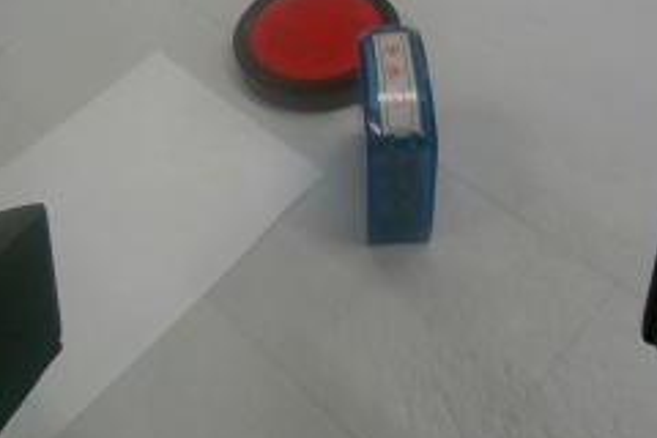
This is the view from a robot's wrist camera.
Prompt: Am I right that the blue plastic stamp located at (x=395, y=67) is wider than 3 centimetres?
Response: Nope

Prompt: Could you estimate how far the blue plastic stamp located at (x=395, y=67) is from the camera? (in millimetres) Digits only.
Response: 170

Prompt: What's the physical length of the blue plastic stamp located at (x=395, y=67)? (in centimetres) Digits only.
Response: 6.9

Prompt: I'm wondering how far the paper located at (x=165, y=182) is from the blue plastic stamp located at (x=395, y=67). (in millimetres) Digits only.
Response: 103

